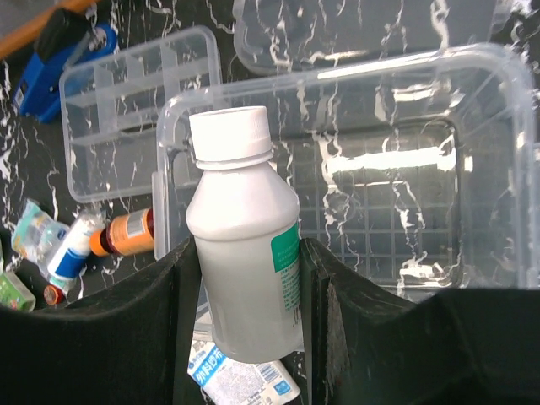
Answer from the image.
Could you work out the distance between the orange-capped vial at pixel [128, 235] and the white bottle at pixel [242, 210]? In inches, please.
9.9 in.
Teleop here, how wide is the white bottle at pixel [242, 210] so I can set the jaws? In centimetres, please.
3.9 cm.
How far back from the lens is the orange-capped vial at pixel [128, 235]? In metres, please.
0.331 m.
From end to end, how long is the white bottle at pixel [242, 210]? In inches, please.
4.0 in.
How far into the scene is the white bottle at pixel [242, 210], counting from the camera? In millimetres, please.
119 mm.
